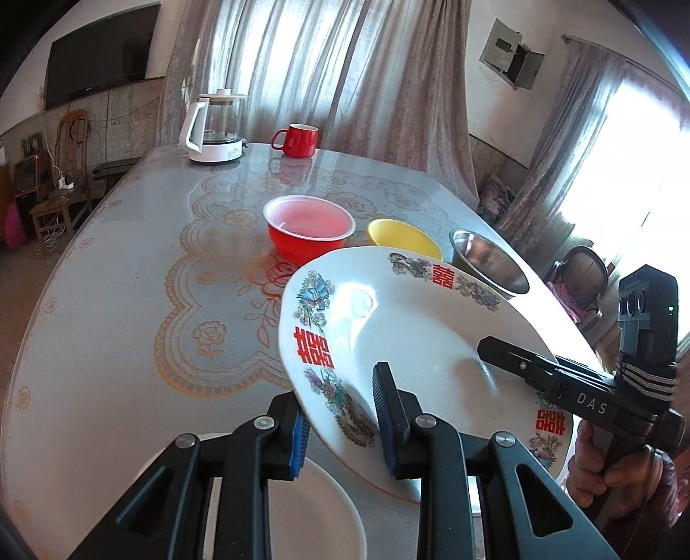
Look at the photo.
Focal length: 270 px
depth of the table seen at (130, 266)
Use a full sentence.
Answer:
The distance from the camera to the table seen at (130, 266) is 24.3 centimetres.
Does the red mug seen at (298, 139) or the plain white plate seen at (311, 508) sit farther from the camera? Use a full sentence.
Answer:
Of the two, the red mug seen at (298, 139) and the plain white plate seen at (311, 508), the farther is the red mug.
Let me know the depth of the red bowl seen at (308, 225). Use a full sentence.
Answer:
The estimated depth of the red bowl seen at (308, 225) from the camera is 35.8 centimetres.
